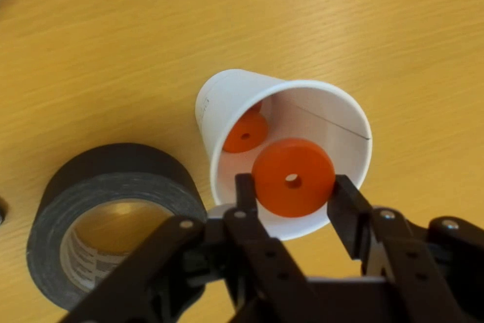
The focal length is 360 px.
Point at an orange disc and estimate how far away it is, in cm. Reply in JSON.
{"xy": [292, 167], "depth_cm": 15.6}
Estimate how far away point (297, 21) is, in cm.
26.4
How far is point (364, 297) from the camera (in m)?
0.09
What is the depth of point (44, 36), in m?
0.22
